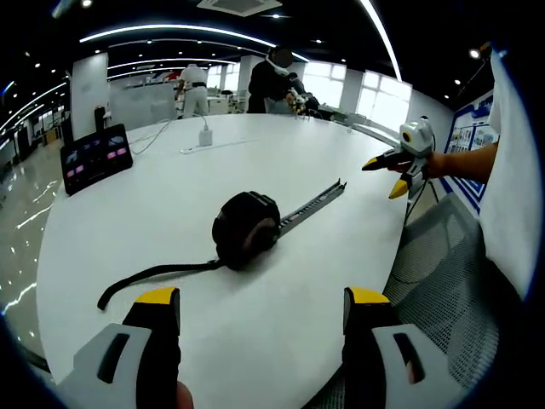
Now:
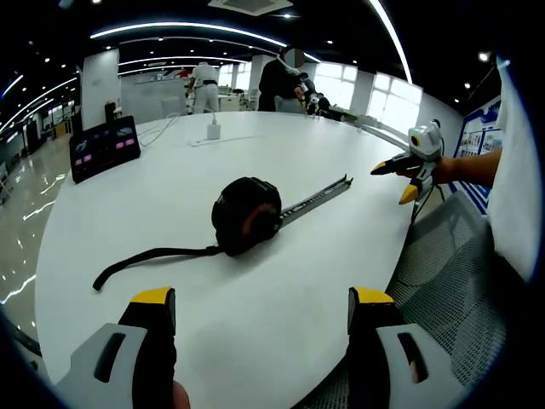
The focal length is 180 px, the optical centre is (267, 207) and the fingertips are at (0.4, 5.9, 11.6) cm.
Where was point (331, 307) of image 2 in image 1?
[329, 312]
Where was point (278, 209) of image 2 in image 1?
[277, 221]
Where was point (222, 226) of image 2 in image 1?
[223, 241]
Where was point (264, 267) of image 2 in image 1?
[265, 279]
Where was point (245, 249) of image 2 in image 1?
[246, 262]
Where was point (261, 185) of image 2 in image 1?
[260, 200]
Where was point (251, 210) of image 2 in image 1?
[252, 226]
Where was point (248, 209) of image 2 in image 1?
[249, 225]
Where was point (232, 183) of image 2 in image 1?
[231, 199]
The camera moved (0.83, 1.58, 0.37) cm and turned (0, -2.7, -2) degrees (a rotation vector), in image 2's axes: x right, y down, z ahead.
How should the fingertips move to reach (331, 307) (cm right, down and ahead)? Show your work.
Match in image 1: (329, 312)
Lens distortion: too large to triangulate
Depth ≈ 17.4 cm
Right of the camera ≈ 7.3 cm
Down from the camera ≈ 11.4 cm
From the fingertips = (right, down, depth) - fingertips = (7.3, 11.4, 17.4) - (0.4, 5.9, 11.6) = (6.9, 5.5, 5.8) cm
Between the fingers? no
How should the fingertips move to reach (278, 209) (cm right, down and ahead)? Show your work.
Match in image 1: (277, 221)
Lens distortion: small
With the camera's turn undone = (277, 221) rotated by (0, 2.7, 2) degrees = (285, 222)
Shift in y = 222 - 209 = 13 px
Pixels from centre = 222 - 207 = 15 px
Depth = (focal length * move down - pixels from centre * move ahead) / shift = (180 * 1.58 - 15 * 0.37) / 13 = (284.4 - 5.55) / 13 = 278.85 / 13 = 21.5 cm
Right of the camera = (x - centre x) * depth / focal length = (278 - 267) * 21.5 / 180 = 1.3 cm
Down from the camera = (y - centre y) * depth / focal length = (209 - 207) * 21.5 / 180 = 0.2 cm
From the fingertips = (right, down, depth) - fingertips = (1.3, 0.2, 21.5) - (0.4, 5.9, 11.6) = (0.9, -5.7, 9.9) cm
Between the fingers? no
